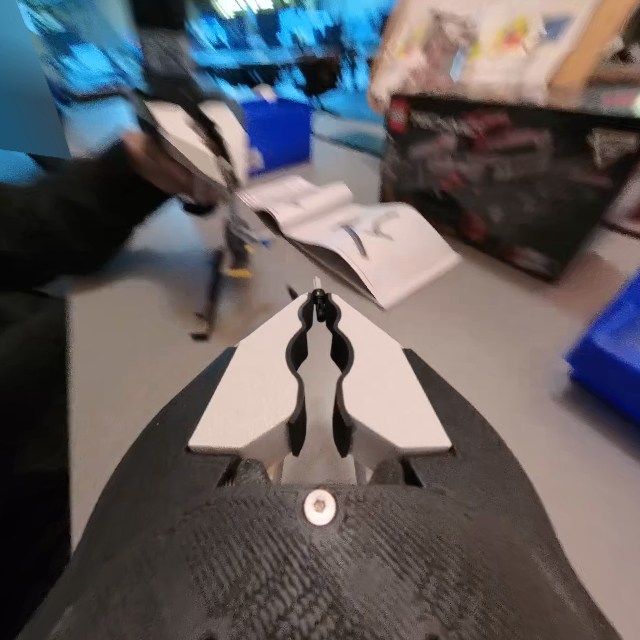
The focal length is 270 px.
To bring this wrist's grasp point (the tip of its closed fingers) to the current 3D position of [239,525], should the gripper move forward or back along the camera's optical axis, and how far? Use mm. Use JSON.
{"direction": "back", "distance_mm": 105}

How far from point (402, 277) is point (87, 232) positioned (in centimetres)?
36.5

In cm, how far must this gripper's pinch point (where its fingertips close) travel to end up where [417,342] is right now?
12.7

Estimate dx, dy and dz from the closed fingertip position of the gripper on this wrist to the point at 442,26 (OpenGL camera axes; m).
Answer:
(0.176, 0.406, -0.232)

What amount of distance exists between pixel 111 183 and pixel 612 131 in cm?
45.4

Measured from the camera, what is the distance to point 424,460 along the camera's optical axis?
6.1cm

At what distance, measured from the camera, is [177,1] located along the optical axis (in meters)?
0.209

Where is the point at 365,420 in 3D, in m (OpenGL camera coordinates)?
(0.012, -0.026, -0.070)

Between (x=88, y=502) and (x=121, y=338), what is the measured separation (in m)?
0.148

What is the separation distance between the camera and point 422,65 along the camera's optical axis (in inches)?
16.09

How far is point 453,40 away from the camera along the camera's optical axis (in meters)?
0.375

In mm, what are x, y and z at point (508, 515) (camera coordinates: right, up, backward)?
(37, -38, -52)

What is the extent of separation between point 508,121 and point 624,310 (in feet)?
0.618

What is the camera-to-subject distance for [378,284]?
279mm

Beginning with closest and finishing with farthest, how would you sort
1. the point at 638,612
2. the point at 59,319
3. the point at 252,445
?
the point at 252,445, the point at 638,612, the point at 59,319

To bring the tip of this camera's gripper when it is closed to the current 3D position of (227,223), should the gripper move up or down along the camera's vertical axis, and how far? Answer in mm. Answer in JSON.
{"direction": "up", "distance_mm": 96}

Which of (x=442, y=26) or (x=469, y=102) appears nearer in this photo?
(x=469, y=102)

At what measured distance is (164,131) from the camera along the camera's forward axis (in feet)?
0.653

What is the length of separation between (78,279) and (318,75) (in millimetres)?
3867

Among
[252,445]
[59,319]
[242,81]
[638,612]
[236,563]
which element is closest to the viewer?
[236,563]

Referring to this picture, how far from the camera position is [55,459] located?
21.1cm

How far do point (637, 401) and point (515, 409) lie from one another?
6.1 cm

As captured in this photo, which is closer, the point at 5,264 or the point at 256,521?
the point at 256,521

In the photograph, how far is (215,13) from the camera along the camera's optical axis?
407.6 cm

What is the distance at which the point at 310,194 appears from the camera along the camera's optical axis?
405 millimetres

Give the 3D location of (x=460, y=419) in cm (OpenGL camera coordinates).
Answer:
(3.7, -2.6, -7.0)

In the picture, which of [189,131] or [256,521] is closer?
[256,521]
